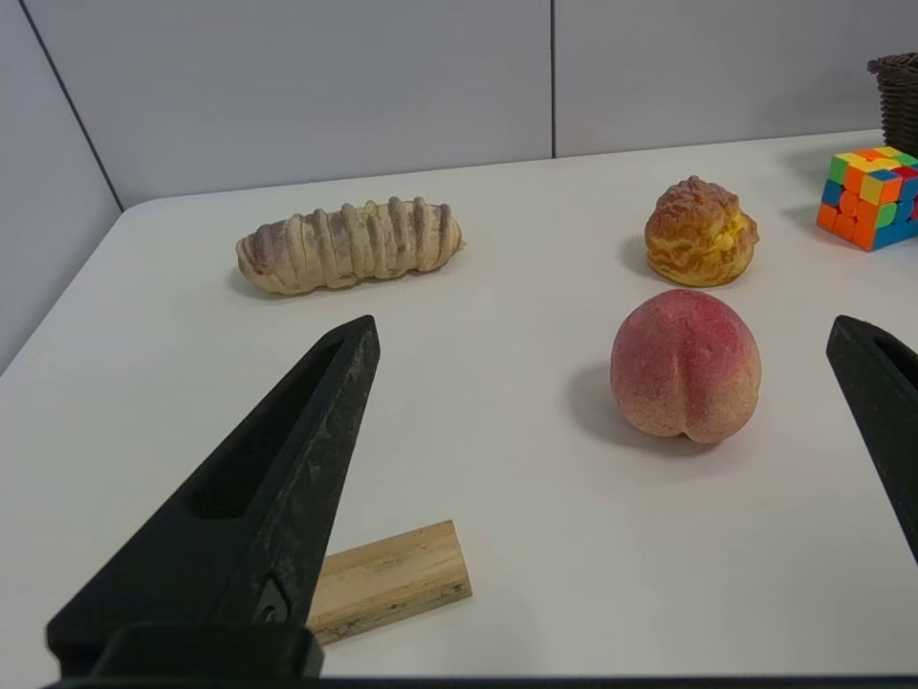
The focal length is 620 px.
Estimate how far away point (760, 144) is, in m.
0.643
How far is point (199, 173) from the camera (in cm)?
57.8
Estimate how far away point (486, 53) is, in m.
0.565
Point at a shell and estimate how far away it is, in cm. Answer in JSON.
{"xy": [320, 250], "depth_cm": 41.7}
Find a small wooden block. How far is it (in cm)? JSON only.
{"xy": [397, 577], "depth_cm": 23.9}
